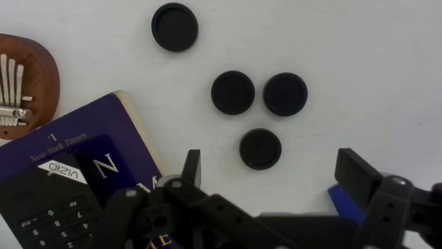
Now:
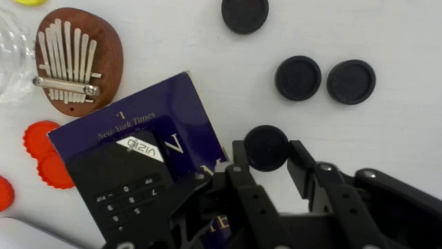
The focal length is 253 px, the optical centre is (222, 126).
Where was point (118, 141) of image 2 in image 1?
[39, 166]
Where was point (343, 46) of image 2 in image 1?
[274, 60]
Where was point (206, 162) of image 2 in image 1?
[142, 179]
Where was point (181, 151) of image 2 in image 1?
[116, 170]
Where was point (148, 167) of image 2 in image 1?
[72, 190]
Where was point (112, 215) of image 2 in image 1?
[39, 239]
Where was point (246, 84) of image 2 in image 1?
[183, 100]
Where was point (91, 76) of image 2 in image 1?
[21, 99]
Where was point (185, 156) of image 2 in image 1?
[122, 174]
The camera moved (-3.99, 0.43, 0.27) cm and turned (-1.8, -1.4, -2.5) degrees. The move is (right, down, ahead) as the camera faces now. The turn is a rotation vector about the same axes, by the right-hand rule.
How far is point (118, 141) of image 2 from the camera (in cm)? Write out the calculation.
Same point in image 1: (39, 166)
Lens distortion: small
Without the rotation = (39, 166) rotated by (1.8, 1.4, 2.5) degrees = (48, 150)
Parallax in x = 48 − 118 = -70 px
Pixels from centre = 48 − 222 = -174 px
Depth = (focal length × move right − pixels from centre × move ahead) / parallax = (253 × (-3.99) − (-174) × 0.27) / (-70) = (-1009.47 − (-46.98)) / (-70) = -962.49 / (-70) = 13.7 cm
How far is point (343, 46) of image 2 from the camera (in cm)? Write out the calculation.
Same point in image 1: (274, 60)
Lens distortion: small
Without the rotation = (274, 60) rotated by (1.8, 1.4, 2.5) degrees = (284, 54)
Parallax in x = 284 − 343 = -59 px
Pixels from centre = 284 − 222 = 62 px
Depth = (focal length × move right − pixels from centre × move ahead) / parallax = (253 × (-3.99) − 62 × 0.27) / (-59) = (-1009.47 − 16.74) / (-59) = -1026.21 / (-59) = 17.4 cm
